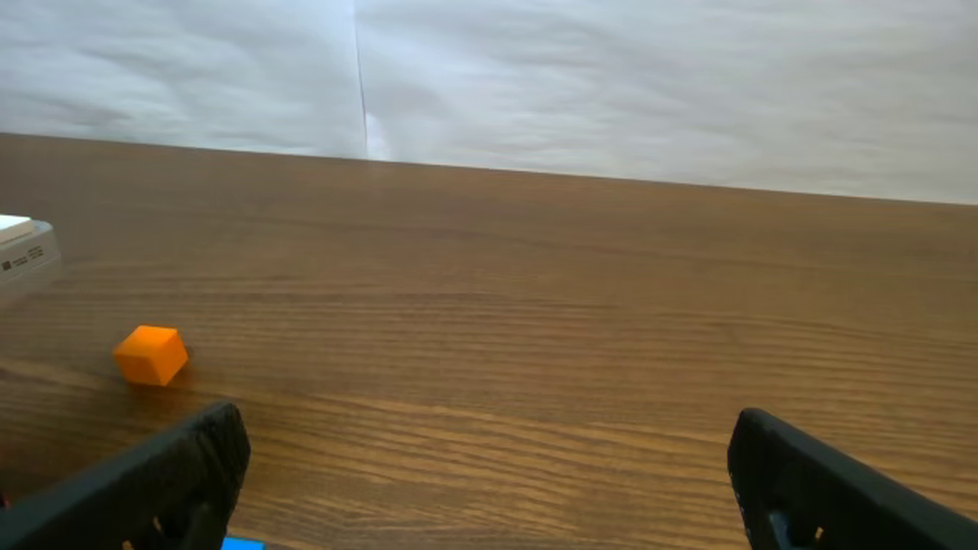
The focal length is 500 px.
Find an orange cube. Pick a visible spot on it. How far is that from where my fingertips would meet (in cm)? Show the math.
Where the fingertips would meet: pixel (488, 433), depth ≈ 9.9 cm
Orange cube: pixel (150, 352), depth ≈ 31.2 cm
Forward = object depth - fingertip depth = 31.2 - 9.9 = 21.3 cm
Right of the fingertips ≈ -21.1 cm
Down from the fingertips ≈ 1.5 cm
Straight-line distance = sqrt(forward^2 + right^2 + down^2) = sqrt(21.3^2 + (-21.1)^2 + 1.5^2) = 30.0 cm
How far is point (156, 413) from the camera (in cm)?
30.1
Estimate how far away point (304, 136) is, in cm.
63.8
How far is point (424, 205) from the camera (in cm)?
54.2
